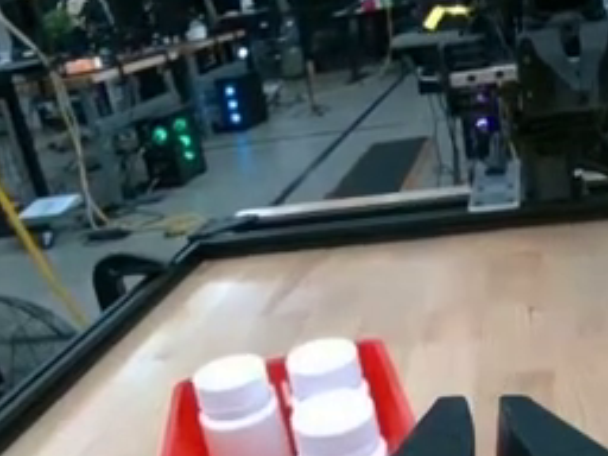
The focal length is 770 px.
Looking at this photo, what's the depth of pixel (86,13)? 4.290m.
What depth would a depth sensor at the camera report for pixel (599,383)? That's 0.424m.
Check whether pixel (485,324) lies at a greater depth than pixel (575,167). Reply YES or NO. NO
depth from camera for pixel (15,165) Approximately 4.536m.
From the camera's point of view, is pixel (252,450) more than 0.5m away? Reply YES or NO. NO
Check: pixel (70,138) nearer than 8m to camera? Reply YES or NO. YES
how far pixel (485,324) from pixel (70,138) roughly 4.135m
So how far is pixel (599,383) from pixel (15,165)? approx 4.487m
